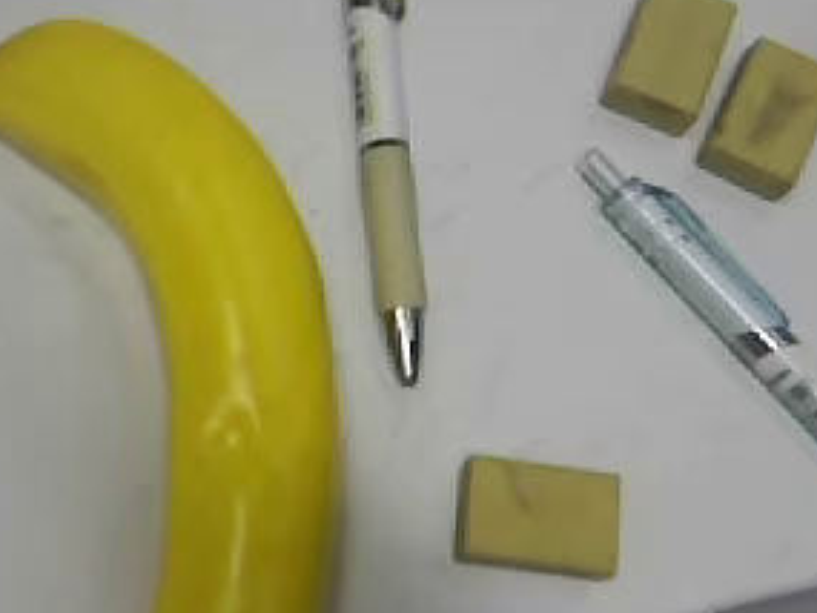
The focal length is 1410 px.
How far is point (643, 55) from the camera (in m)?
0.33
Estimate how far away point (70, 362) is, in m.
0.30
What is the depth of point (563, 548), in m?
0.29
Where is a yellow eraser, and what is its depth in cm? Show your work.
Pixel: (666, 67)
Opposite edges: (625, 37), (715, 73)
Span in pixels = √((715 - 625)² + (73 - 37)²) = 97 px
Physical span ≈ 2.2 cm
Depth = focal length · physical span / span in pixels = 1410 · 2.2 / 97 = 32.0 cm
